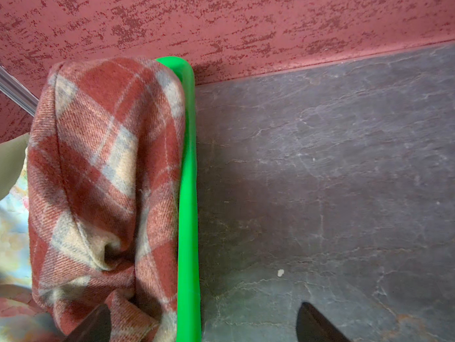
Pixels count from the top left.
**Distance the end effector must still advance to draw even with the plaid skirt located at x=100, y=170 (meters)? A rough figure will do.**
approximately 0.12 m

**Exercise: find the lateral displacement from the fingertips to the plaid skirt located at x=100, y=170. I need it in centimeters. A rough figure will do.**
left: 8 cm

